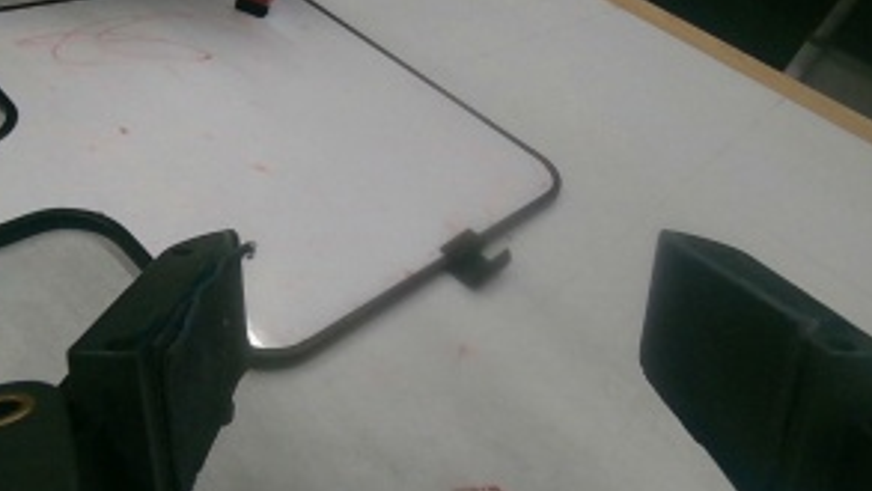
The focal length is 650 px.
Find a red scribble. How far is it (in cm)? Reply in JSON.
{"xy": [117, 40], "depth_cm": 26.3}
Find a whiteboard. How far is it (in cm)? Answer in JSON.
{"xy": [203, 117], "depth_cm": 23.8}
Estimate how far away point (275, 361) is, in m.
0.174
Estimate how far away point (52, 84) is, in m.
0.232
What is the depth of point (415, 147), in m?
0.255
